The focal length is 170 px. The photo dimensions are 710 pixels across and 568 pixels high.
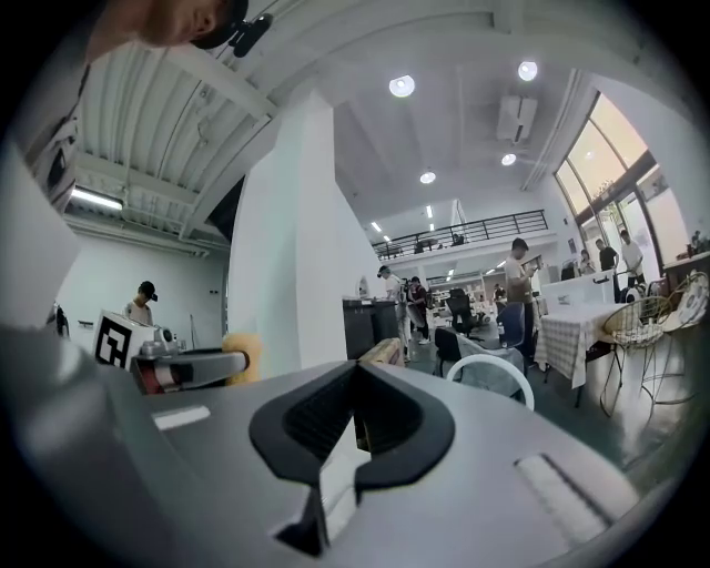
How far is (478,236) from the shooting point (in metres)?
5.342

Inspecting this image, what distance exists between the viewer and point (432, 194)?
5.908 metres

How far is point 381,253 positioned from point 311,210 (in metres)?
6.651

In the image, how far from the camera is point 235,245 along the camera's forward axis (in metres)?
1.145

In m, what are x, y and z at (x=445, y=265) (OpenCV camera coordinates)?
(3.290, -0.508, 5.941)

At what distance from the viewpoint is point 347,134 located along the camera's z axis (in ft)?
12.583

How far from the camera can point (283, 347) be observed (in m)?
0.432

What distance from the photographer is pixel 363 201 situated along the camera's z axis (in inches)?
260.52

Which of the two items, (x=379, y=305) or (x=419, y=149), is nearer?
(x=379, y=305)

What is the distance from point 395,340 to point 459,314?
2.321 meters

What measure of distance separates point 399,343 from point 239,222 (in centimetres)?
167.3

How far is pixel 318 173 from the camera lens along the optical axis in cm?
63.8

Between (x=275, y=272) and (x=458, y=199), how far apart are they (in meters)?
7.582

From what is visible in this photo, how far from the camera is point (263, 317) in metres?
0.486

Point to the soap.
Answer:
(253, 344)

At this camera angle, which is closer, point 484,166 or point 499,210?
point 484,166

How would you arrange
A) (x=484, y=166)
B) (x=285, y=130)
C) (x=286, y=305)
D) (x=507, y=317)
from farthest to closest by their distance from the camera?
(x=484, y=166), (x=507, y=317), (x=285, y=130), (x=286, y=305)

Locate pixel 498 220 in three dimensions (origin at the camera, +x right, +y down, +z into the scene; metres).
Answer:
(5.509, -2.321, 5.263)
